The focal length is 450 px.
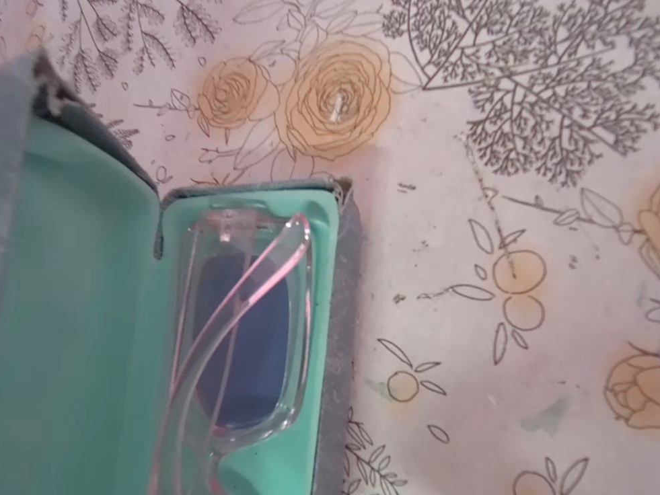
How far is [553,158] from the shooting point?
0.438 feet

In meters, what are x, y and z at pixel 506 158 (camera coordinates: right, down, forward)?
(0.051, -0.023, 0.138)

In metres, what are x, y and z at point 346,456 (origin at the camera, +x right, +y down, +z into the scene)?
(0.005, 0.058, 0.128)

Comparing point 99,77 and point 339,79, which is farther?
point 99,77

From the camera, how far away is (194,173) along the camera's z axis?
6.91 inches

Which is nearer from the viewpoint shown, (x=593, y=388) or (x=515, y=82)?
(x=593, y=388)

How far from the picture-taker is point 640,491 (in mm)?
105

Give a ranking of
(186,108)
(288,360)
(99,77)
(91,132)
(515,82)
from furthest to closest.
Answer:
(99,77) > (186,108) > (515,82) > (288,360) > (91,132)

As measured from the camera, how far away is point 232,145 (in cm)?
17.3

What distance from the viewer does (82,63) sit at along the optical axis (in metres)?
0.214

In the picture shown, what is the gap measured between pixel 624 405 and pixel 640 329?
18mm

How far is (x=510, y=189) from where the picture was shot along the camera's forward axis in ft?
0.443

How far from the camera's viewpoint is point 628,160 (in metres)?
0.127

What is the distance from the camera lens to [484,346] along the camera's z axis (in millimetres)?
125

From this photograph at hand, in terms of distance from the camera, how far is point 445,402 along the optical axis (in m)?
0.124

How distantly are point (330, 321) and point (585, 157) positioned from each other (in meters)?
0.082

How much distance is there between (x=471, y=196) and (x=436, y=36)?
53 millimetres

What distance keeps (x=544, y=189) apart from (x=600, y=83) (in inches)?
1.25

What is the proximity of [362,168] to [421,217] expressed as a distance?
2.6 centimetres

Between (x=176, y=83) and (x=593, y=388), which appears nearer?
(x=593, y=388)

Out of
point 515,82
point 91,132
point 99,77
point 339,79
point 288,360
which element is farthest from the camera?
point 99,77

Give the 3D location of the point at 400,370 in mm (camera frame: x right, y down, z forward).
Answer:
(20, 34, 130)

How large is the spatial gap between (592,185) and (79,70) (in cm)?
21.4
